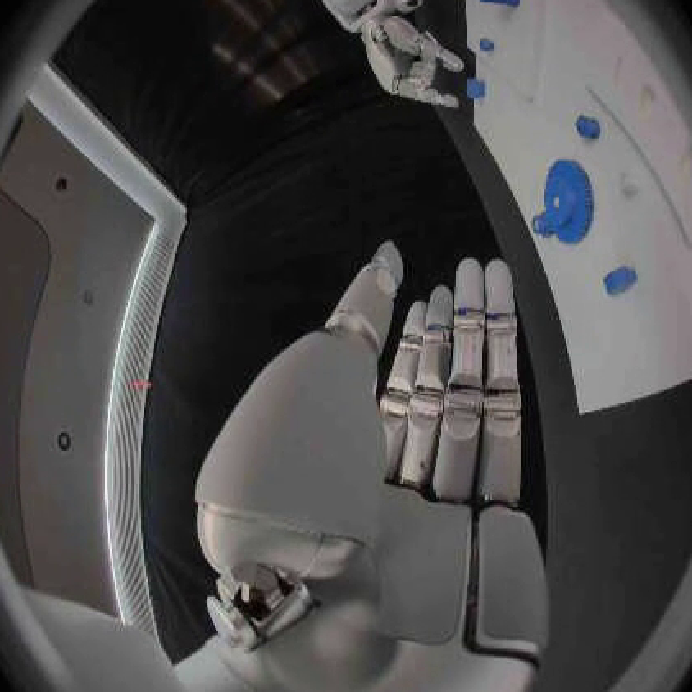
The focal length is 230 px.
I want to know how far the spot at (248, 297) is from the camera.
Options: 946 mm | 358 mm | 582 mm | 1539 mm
946 mm
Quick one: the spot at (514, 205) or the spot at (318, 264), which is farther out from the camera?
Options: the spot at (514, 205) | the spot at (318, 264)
the spot at (318, 264)
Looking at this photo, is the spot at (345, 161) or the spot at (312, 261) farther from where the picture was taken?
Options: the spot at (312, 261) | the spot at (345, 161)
the spot at (345, 161)
